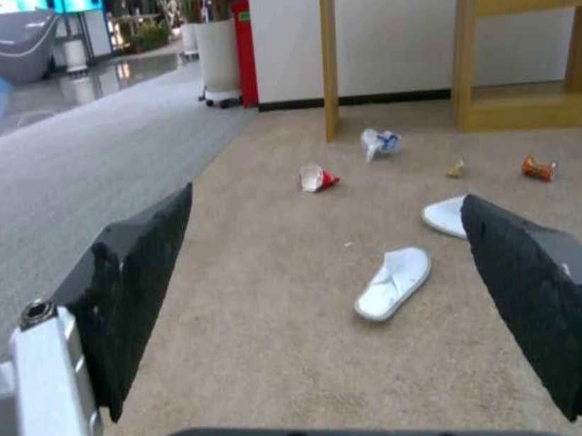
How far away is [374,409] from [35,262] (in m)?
1.138

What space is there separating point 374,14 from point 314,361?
1.844 metres

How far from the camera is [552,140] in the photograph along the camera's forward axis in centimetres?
140.8

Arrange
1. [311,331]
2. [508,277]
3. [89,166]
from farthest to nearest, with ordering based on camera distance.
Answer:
[89,166]
[311,331]
[508,277]

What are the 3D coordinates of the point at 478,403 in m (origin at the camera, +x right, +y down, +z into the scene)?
(0.323, 0.241, 0.593)

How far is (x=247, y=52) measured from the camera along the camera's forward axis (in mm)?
2407

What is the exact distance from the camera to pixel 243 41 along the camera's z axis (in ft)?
7.848

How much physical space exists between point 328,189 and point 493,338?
725 millimetres

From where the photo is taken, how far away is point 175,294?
93.6 cm

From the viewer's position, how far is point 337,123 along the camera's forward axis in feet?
6.382

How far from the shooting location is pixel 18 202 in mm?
1592

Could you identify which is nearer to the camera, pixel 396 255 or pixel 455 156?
pixel 396 255

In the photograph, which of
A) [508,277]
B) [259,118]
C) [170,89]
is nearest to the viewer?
[508,277]

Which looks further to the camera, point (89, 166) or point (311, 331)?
point (89, 166)

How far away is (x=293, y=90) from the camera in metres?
2.307

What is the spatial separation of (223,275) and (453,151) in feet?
3.466

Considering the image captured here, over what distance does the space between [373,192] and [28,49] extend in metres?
6.356

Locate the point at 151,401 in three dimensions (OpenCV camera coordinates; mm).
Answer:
(-272, 268, 683)

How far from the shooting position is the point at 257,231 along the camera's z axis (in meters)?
1.142

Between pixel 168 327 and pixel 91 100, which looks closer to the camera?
pixel 168 327

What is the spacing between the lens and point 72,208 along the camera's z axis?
4.853ft

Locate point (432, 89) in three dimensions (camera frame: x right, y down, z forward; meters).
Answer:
(0.876, -0.597, 2.119)

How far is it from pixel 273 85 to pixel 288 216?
1.318 meters
